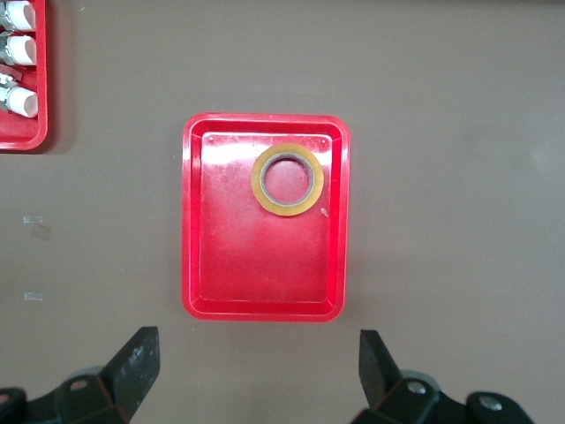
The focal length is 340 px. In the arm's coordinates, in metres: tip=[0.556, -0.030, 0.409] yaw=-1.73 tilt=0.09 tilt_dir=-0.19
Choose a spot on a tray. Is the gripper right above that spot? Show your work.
Tray: at (258, 264)
Going straight down, the gripper lands at: (275, 241)
Error right in the picture ≈ -0.031 m
Error up in the picture ≈ -0.039 m
Picture right, in the arm's axes = (cos(yaw), sin(yaw)) = (cos(-1.73), sin(-1.73)) = (-0.159, -0.987)
Picture up, in the arm's axes = (-sin(yaw), cos(yaw)) = (0.987, -0.159)
Move = error right * picture right + error up * picture up = -0.031 * (-0.159, -0.987) + (-0.039) * (0.987, -0.159) = (-0.034, 0.037) m
Target = tip + move = (0.556, -0.030) + (-0.034, 0.037) = (0.522, 0.007) m
Length of the move = sqrt((-0.034)^2 + 0.037^2) = 0.050 m
Lined up (within 0.02 m)? 0.050 >= 0.02, so no
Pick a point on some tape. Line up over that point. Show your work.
Tape: at (285, 150)
Going straight down, the gripper lands at: (275, 241)
Error right in the picture ≈ 0.017 m
Error up in the picture ≈ 0.145 m
Picture right, in the arm's axes = (cos(yaw), sin(yaw)) = (cos(-1.73), sin(-1.73)) = (-0.159, -0.987)
Picture up, in the arm's axes = (-sin(yaw), cos(yaw)) = (0.987, -0.159)
Move = error right * picture right + error up * picture up = 0.017 * (-0.159, -0.987) + 0.145 * (0.987, -0.159) = (0.140, -0.040) m
Target = tip + move = (0.556, -0.030) + (0.140, -0.040) = (0.696, -0.070) m
Length of the move = sqrt(0.140^2 + (-0.040)^2) = 0.146 m
Lined up to begin with (within 0.02 m)? 0.146 >= 0.02, so no
